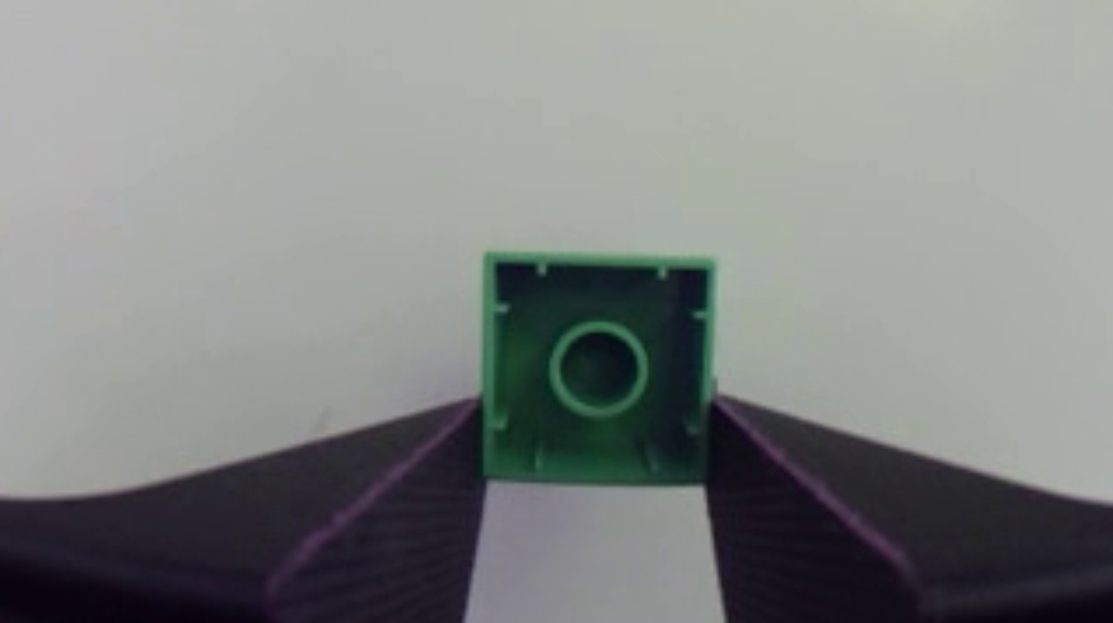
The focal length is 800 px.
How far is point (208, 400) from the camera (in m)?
0.157
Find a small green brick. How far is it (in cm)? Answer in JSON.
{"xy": [600, 320], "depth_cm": 11.0}
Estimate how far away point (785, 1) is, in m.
0.164
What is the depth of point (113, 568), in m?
0.038
